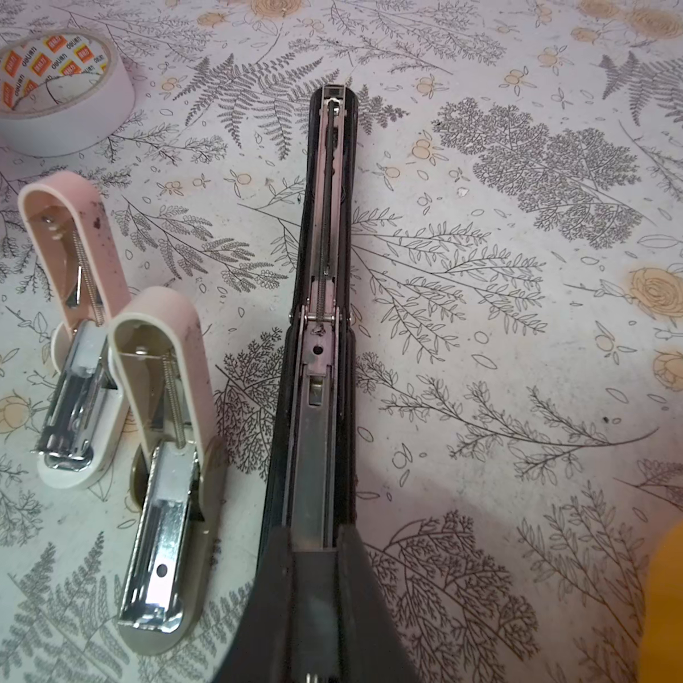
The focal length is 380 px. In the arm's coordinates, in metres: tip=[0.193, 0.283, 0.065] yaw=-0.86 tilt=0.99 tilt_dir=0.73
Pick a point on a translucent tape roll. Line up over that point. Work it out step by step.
Translucent tape roll: pixel (52, 91)
Where the gripper would land: (312, 550)
Error right in the picture ≈ -0.187 m
Error up in the picture ≈ 0.273 m
Picture right, in the arm's axes = (cos(yaw), sin(yaw)) = (cos(-0.86), sin(-0.86)) = (0.652, -0.758)
Picture up, in the arm's axes = (-sin(yaw), cos(yaw)) = (0.758, 0.652)
Move = error right · picture right + error up · picture up = -0.187 · (0.652, -0.758) + 0.273 · (0.758, 0.652) = (0.085, 0.320) m
Target = tip + move = (0.193, 0.283) + (0.085, 0.320) = (0.278, 0.603) m
Length of the move = √(0.085² + 0.320²) = 0.331 m
Lined up before moving (within 0.02 m)? 0.331 ≥ 0.02, so no
